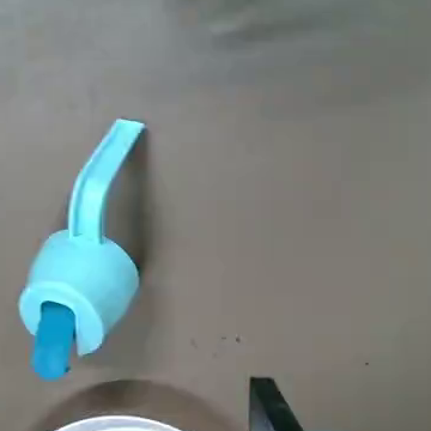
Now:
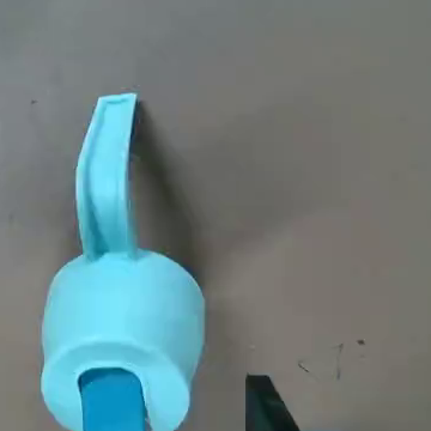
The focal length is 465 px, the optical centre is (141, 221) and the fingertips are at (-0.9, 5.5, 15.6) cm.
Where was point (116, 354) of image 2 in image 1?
[66, 297]
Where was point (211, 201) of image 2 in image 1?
[172, 215]
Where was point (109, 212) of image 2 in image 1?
[90, 208]
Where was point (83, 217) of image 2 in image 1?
[72, 207]
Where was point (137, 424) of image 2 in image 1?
[66, 340]
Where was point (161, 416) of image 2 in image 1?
[84, 341]
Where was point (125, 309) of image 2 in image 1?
[80, 272]
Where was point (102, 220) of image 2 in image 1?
[83, 212]
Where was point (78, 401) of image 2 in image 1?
[38, 316]
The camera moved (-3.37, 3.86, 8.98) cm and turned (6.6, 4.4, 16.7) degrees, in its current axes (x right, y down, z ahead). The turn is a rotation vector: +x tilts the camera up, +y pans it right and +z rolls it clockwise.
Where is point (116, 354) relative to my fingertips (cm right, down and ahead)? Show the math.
Same point in image 1: (66, 297)
Lens distortion: small
Corrected for the turn = (66, 297) rotated by (-6.6, -4.4, -16.7) degrees = (61, 379)
Shift in x = 61 - 116 = -55 px
Pixels from centre = 61 - 141 = -80 px
Depth = (focal length * move right - pixels from centre * move ahead) / shift = (465 * (-3.37) - (-80) * 8.98) / (-55) = (-1567.05 - (-718.4)) / (-55) = -848.65 / (-55) = 15.4 cm
Right of the camera = (x - centre x) * depth / focal length = (116 - 141) * 15.4 / 465 = -0.8 cm
Down from the camera = (y - centre y) * depth / focal length = (354 - 221) * 15.4 / 465 = 4.4 cm
Offset = (right, down, depth) - fingertips = (-0.8, 4.4, 15.4) - (-0.9, 5.5, 15.6) = (0.1, -1.1, -0.2) cm
Is that point where the fingertips would close? yes
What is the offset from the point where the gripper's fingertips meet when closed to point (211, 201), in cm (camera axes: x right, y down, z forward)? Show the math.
Same point in image 1: (172, 215)
Lens distortion: small
Corrected for the turn = (172, 215) rotated by (-6.6, -4.4, -16.7) degrees = (142, 264)
Shift in x = 142 - 211 = -69 px
Pixels from centre = 142 - 141 = 1 px
Depth = (focal length * move right - pixels from centre * move ahead) / shift = (465 * (-3.37) - 1 * 8.98) / (-69) = (-1567.05 - 8.98) / (-69) = -1576.03 / (-69) = 22.8 cm
Right of the camera = (x - centre x) * depth / focal length = (211 - 141) * 22.8 / 465 = 3.4 cm
Down from the camera = (y - centre y) * depth / focal length = (201 - 221) * 22.8 / 465 = -1.0 cm
Offset = (right, down, depth) - fingertips = (3.4, -1.0, 22.8) - (-0.9, 5.5, 15.6) = (4.3, -6.5, 7.2) cm
Is that point where the fingertips would close? no
